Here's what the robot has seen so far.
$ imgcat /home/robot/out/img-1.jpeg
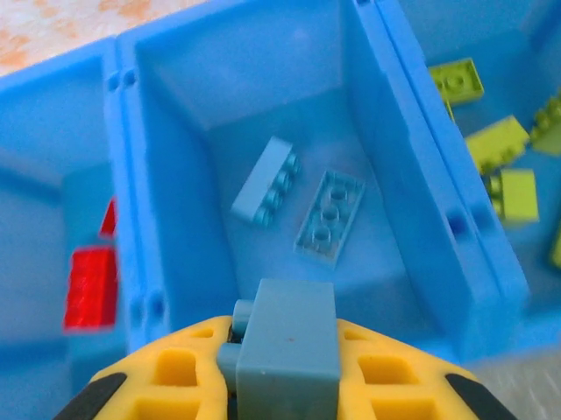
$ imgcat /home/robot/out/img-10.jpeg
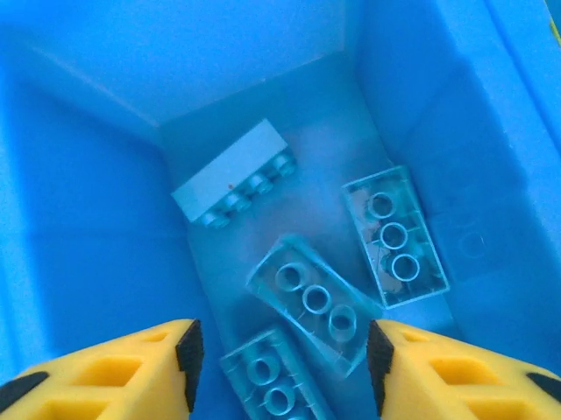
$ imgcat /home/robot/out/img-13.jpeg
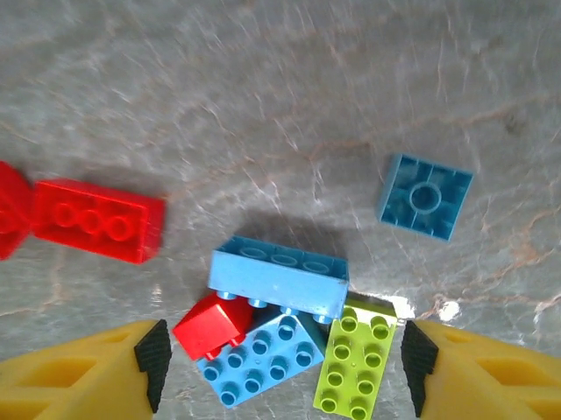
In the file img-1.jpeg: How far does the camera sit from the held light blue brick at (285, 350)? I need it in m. about 0.06 metres
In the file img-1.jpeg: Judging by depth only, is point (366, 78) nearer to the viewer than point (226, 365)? no
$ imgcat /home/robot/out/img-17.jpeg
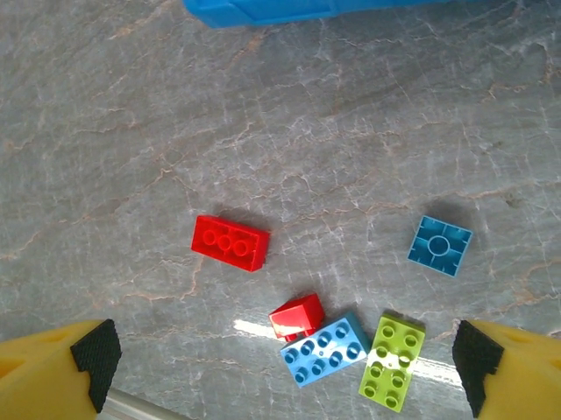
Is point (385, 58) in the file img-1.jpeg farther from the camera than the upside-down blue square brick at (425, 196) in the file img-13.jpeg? yes
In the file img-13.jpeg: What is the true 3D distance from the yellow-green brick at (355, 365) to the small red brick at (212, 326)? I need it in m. about 0.08 metres
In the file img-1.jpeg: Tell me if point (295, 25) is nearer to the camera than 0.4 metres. yes
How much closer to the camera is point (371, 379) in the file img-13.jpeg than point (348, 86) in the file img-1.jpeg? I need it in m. 0.09 metres
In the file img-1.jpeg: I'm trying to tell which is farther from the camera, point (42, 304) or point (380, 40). point (42, 304)
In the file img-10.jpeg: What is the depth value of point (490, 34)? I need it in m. about 0.09 metres
